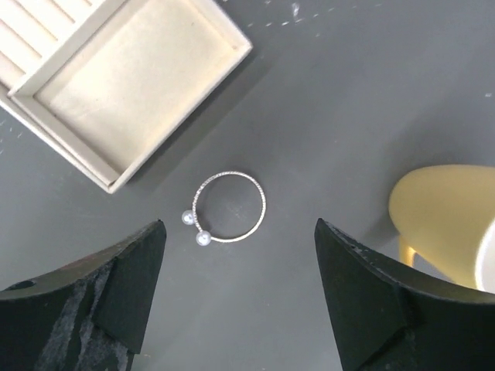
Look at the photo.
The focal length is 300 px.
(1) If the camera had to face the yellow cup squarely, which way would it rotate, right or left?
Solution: Right
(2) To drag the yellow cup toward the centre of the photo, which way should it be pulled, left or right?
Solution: Left
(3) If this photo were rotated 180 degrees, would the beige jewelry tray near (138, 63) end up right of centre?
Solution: Yes
